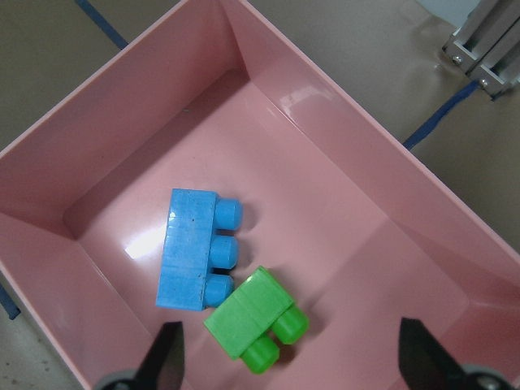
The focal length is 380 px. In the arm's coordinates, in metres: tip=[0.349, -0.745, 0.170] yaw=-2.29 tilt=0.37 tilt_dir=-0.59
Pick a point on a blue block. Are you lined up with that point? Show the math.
Blue block: at (196, 249)
Where the gripper would land: (288, 314)
Gap right in the image ≈ -0.071 m
Gap up in the image ≈ 0.051 m
Image right, in the arm's axes = (cos(yaw), sin(yaw)) = (cos(-2.29), sin(-2.29)) = (-0.659, -0.752)
Image up, in the arm's axes = (-sin(yaw), cos(yaw)) = (0.752, -0.659)
Move = gap right × image right + gap up × image up = -0.071 × (-0.659, -0.752) + 0.051 × (0.752, -0.659) = (0.085, 0.020) m
Goal = tip + move = (0.349, -0.745) + (0.085, 0.020) = (0.434, -0.725) m
Length of the move = √(0.085² + 0.020²) = 0.087 m
Lined up (within 0.02 m)? 0.087 ≥ 0.02, so no
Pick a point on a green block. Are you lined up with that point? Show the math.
Green block: at (258, 306)
Where the gripper would land: (288, 314)
Gap right in the image ≈ -0.022 m
Gap up in the image ≈ 0.006 m
Image right, in the arm's axes = (cos(yaw), sin(yaw)) = (cos(-2.29), sin(-2.29)) = (-0.659, -0.752)
Image up, in the arm's axes = (-sin(yaw), cos(yaw)) = (0.752, -0.659)
Move = gap right × image right + gap up × image up = -0.022 × (-0.659, -0.752) + 0.006 × (0.752, -0.659) = (0.019, 0.013) m
Goal = tip + move = (0.349, -0.745) + (0.019, 0.013) = (0.368, -0.732) m
Length of the move = √(0.019² + 0.013²) = 0.023 m
Lined up (within 0.02 m)? 0.023 ≥ 0.02, so no
